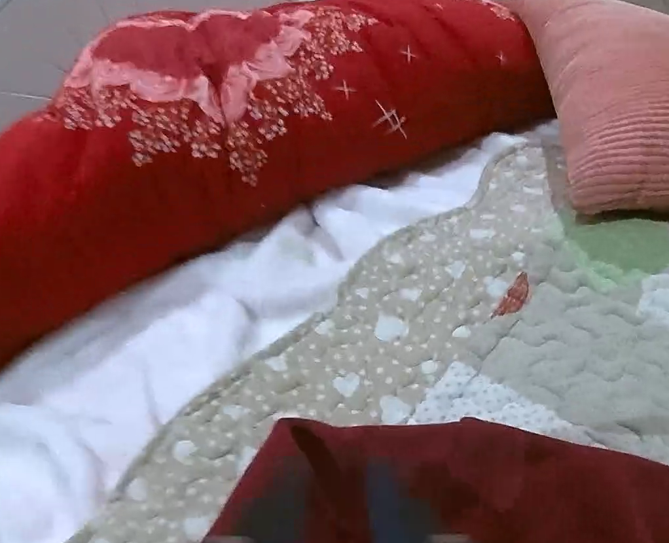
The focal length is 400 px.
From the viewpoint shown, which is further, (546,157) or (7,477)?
(546,157)

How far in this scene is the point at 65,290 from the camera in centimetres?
25.6

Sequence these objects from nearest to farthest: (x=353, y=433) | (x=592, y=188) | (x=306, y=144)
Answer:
(x=353, y=433), (x=592, y=188), (x=306, y=144)

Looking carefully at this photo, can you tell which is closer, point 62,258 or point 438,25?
point 62,258

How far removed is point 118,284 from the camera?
0.283 meters

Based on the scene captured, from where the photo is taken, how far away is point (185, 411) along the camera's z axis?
0.182 meters

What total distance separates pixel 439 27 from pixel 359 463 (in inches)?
16.56

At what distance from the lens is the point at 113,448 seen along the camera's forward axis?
186 millimetres

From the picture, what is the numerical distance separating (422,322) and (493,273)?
0.183 ft

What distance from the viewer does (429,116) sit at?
35.1cm

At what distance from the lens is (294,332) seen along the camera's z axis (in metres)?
0.216

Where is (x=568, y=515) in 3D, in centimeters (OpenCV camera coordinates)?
(8.5, 8.0, 10.5)

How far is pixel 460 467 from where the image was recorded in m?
0.131

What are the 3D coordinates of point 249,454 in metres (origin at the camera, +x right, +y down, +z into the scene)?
(-0.039, 0.081, 0.165)

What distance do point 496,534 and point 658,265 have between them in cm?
20.1

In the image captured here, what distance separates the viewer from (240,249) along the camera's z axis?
12.10 inches

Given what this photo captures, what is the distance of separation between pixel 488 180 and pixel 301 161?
0.498ft

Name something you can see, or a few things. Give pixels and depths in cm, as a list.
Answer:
- garment (555, 523): 10.4 cm
- long red floral cushion (195, 176): 27.3 cm
